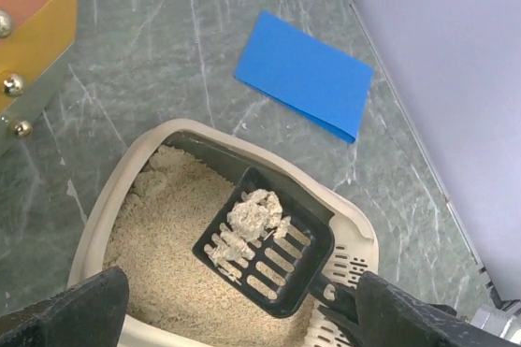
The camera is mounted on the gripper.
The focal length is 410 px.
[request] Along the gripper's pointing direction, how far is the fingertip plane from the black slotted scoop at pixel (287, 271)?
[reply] 0.131 meters
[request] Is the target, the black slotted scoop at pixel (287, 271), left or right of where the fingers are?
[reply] right
